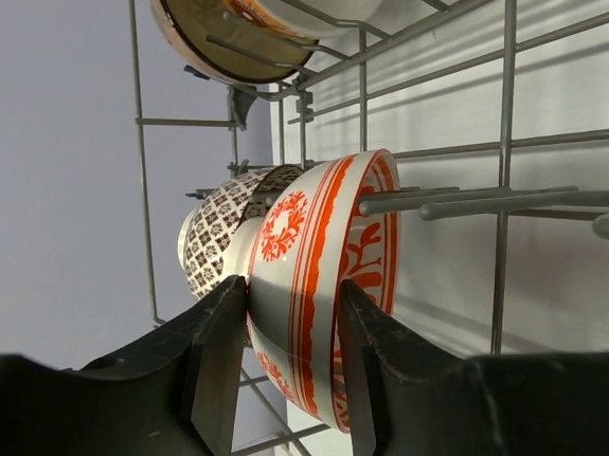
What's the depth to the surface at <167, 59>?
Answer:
I'd say 484 mm.
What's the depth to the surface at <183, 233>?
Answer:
I'd estimate 263 mm.
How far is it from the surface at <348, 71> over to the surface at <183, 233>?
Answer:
~183 mm
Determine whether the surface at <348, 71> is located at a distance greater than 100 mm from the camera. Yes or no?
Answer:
yes
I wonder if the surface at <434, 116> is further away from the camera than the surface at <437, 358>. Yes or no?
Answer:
yes
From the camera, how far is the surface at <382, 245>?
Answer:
Depth: 226 mm.
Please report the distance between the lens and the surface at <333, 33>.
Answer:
239 mm, roughly.
